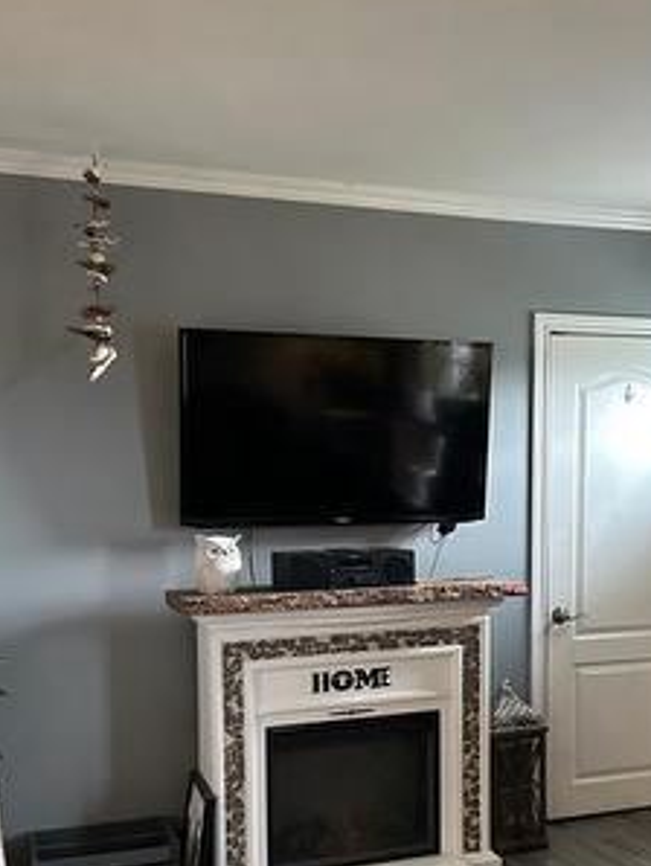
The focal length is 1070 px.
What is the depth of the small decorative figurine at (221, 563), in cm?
357.8
